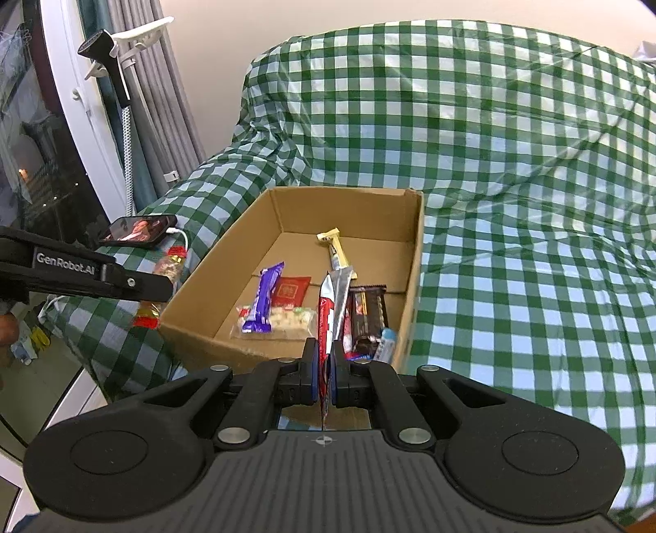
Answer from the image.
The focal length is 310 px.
the surface at (322, 156) z distance from camera: 0.704 meters
further back: the surface at (108, 277) or the surface at (240, 305): The surface at (240, 305)
the surface at (448, 57) or the surface at (568, 367) farther away: The surface at (448, 57)
the surface at (133, 329) z distance from camera: 0.359 meters
the surface at (564, 322) camera distance: 0.364 meters
